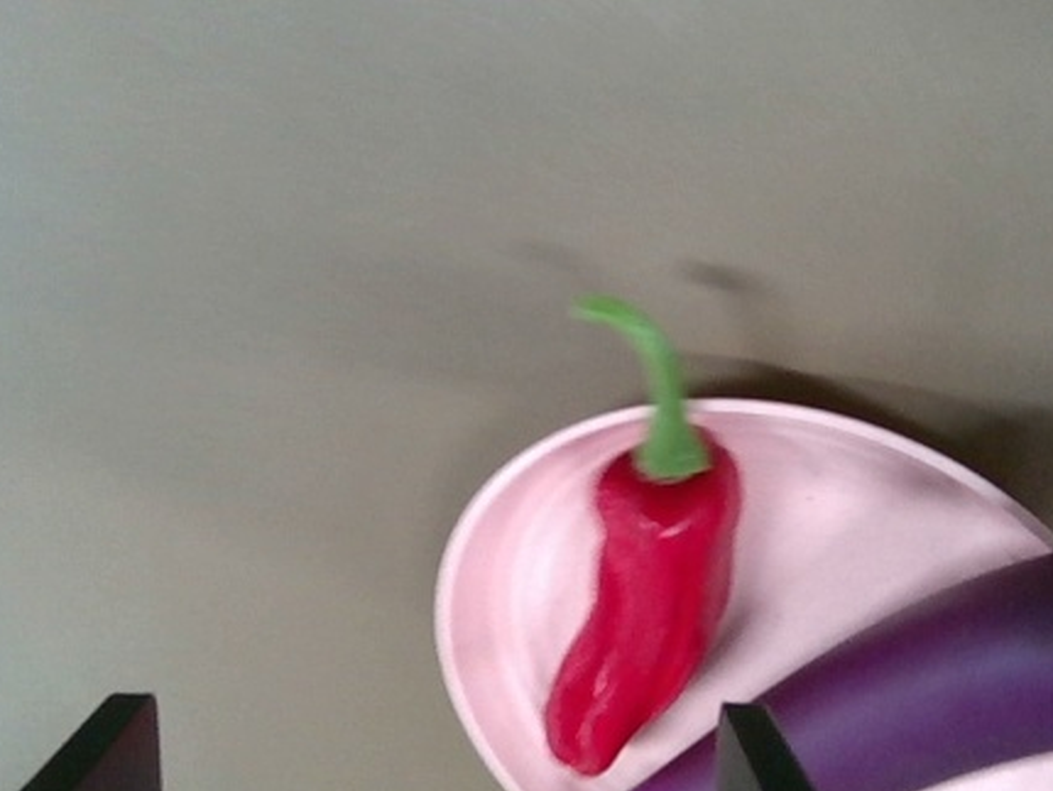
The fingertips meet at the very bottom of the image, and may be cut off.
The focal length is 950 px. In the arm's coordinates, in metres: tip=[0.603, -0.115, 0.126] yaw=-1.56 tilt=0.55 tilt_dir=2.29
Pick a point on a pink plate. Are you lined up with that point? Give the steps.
Pink plate: pixel (885, 513)
Going straight down, the gripper lands at: (610, 505)
Offset right in the picture ≈ 0.064 m
Offset up in the picture ≈ -0.009 m
Picture right, in the arm's axes = (cos(yaw), sin(yaw)) = (cos(-1.56), sin(-1.56)) = (0.011, -1.000)
Picture up, in the arm's axes = (-sin(yaw), cos(yaw)) = (1.000, 0.011)
Move = offset right × picture right + offset up × picture up = 0.064 × (0.011, -1.000) + (-0.009) × (1.000, 0.011) = (-0.008, -0.064) m
Target = tip + move = (0.603, -0.115) + (-0.008, -0.064) = (0.595, -0.179) m
Distance to move = √((-0.008)² + (-0.064)²) = 0.064 m
Lined up (within 0.02 m)? 0.064 ≥ 0.02, so no
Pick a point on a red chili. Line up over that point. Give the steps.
Red chili: pixel (652, 586)
Going straight down, the gripper lands at: (610, 505)
Offset right in the picture ≈ 0.012 m
Offset up in the picture ≈ -0.022 m
Picture right, in the arm's axes = (cos(yaw), sin(yaw)) = (cos(-1.56), sin(-1.56)) = (0.011, -1.000)
Picture up, in the arm's axes = (-sin(yaw), cos(yaw)) = (1.000, 0.011)
Move = offset right × picture right + offset up × picture up = 0.012 × (0.011, -1.000) + (-0.022) × (1.000, 0.011) = (-0.022, -0.012) m
Target = tip + move = (0.603, -0.115) + (-0.022, -0.012) = (0.581, -0.127) m
Distance to move = √((-0.022)² + (-0.012)²) = 0.025 m
Already lined up (within 0.02 m)? 0.025 ≥ 0.02, so no
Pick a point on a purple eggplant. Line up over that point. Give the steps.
Purple eggplant: pixel (983, 694)
Going straight down, the gripper lands at: (610, 505)
Offset right in the picture ≈ 0.089 m
Offset up in the picture ≈ -0.018 m
Picture right, in the arm's axes = (cos(yaw), sin(yaw)) = (cos(-1.56), sin(-1.56)) = (0.011, -1.000)
Picture up, in the arm's axes = (-sin(yaw), cos(yaw)) = (1.000, 0.011)
Move = offset right × picture right + offset up × picture up = 0.089 × (0.011, -1.000) + (-0.018) × (1.000, 0.011) = (-0.017, -0.089) m
Target = tip + move = (0.603, -0.115) + (-0.017, -0.089) = (0.586, -0.204) m
Distance to move = √((-0.017)² + (-0.089)²) = 0.091 m
Already lined up (within 0.02 m)? 0.091 ≥ 0.02, so no
